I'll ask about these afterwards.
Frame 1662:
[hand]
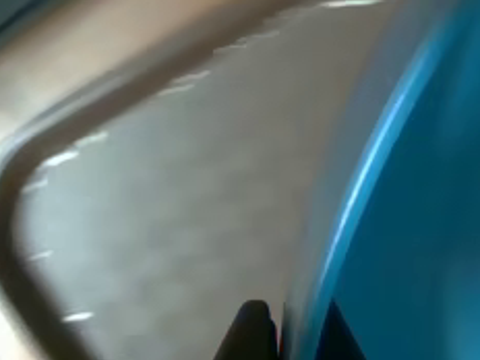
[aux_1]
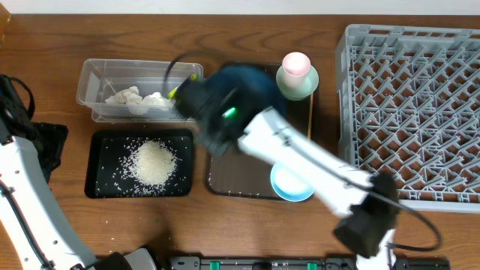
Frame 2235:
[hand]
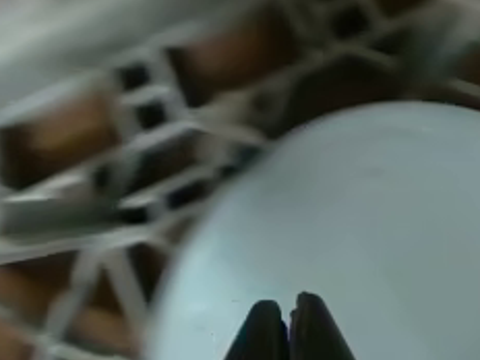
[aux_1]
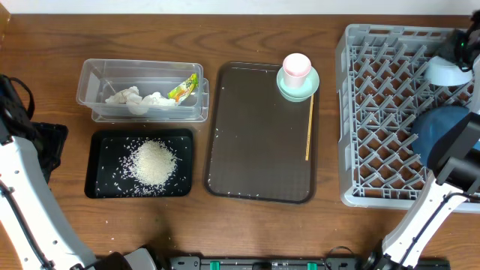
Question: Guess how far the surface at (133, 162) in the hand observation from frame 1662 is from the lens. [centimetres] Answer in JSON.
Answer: {"answer_cm": 27.1}

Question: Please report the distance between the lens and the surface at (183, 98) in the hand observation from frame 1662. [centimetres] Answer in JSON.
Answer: {"answer_cm": 26.5}

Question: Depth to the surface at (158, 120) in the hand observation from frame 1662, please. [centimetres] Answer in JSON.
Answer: {"answer_cm": 26.7}

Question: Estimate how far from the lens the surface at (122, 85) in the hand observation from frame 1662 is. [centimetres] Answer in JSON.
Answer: {"answer_cm": 26.3}

